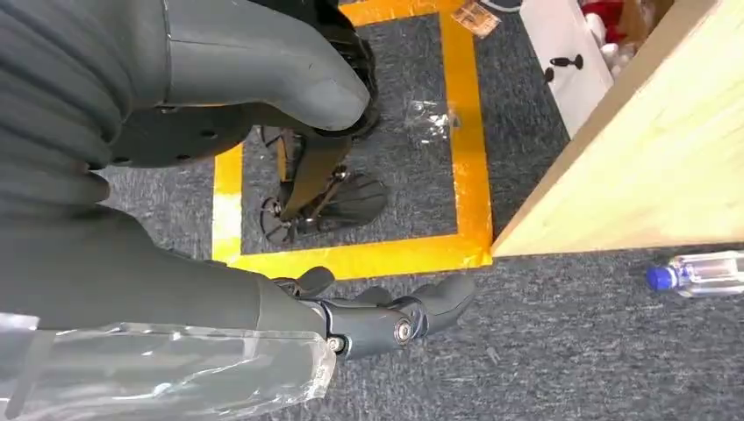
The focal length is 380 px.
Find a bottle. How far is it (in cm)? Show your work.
Location: (698, 275)
Endpoints: (693, 254), (697, 297)
Size in pixels = sqrt((697 - 693)^2 + (297 - 254)^2) = 43 px
True size ≈ 6.4 cm
Depth = focal length * true size / size in pixels = 380 * 6.4 / 43 = 56.6 cm
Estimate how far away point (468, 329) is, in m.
0.637
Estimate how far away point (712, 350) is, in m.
0.575
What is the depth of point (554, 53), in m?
0.659
